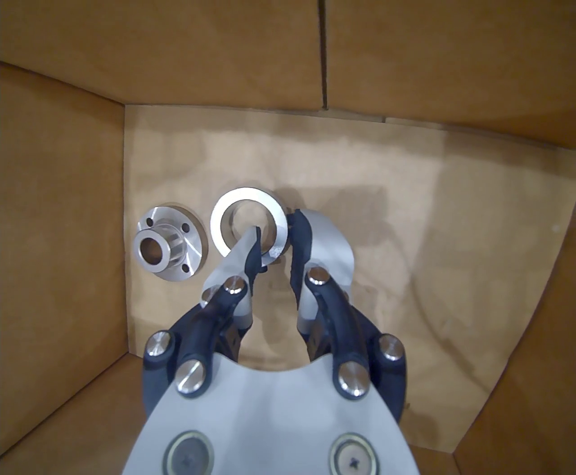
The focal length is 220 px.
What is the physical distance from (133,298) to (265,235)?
137 millimetres

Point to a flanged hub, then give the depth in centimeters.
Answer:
(171,240), 14.1 centimeters

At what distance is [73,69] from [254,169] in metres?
0.102

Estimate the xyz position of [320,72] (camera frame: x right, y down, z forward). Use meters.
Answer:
(0.015, -0.061, 0.081)

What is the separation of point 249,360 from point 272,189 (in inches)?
5.14

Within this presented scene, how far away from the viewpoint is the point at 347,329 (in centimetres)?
6.8

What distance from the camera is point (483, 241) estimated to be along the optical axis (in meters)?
0.113

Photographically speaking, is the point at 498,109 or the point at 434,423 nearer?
the point at 498,109

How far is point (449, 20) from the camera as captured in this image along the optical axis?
0.045 metres

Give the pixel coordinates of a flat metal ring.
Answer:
(220, 221)

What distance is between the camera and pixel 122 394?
0.526ft

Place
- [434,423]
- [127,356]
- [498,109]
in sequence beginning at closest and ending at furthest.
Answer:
[498,109] < [434,423] < [127,356]

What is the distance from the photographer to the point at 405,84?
0.257ft

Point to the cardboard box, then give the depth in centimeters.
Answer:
(405, 203), 11.9 centimeters

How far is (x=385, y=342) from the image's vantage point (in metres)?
0.068

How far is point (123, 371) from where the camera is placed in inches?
7.08

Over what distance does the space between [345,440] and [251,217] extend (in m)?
0.114

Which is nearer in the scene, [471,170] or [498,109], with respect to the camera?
[498,109]

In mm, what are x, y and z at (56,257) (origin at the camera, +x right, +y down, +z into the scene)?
(-140, 17, 128)

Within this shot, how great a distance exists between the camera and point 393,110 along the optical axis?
0.104 meters
